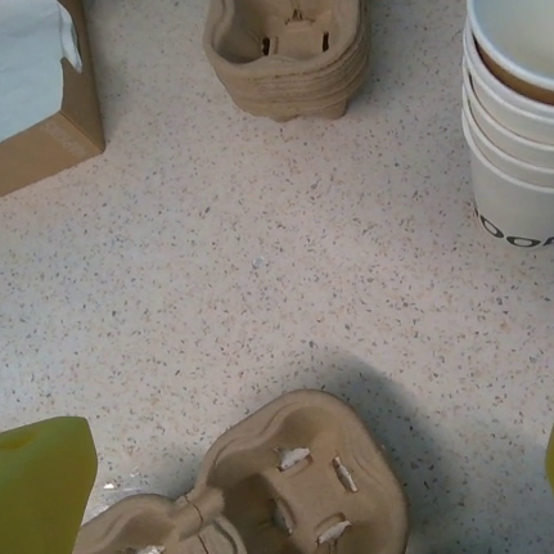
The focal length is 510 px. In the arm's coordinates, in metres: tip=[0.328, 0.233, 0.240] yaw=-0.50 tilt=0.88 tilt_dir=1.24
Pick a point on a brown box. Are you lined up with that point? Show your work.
Brown box: pixel (68, 136)
Where the gripper would land, going straight down: (399, 460)
Error right in the image ≈ -0.244 m
Error up in the image ≈ 0.246 m
Image right, in the arm's axes = (cos(yaw), sin(yaw)) = (cos(-0.50), sin(-0.50)) = (0.878, -0.479)
Image up, in the arm's axes = (-sin(yaw), cos(yaw)) = (0.479, 0.878)
Move = error right × image right + error up × image up = -0.244 × (0.878, -0.479) + 0.246 × (0.479, 0.878) = (-0.096, 0.333) m
New position = tip + move = (0.328, 0.233) + (-0.096, 0.333) = (0.232, 0.566) m
Distance to move = √((-0.096)² + 0.333²) = 0.347 m
Lined up (within 0.02 m)? 0.347 ≥ 0.02, so no
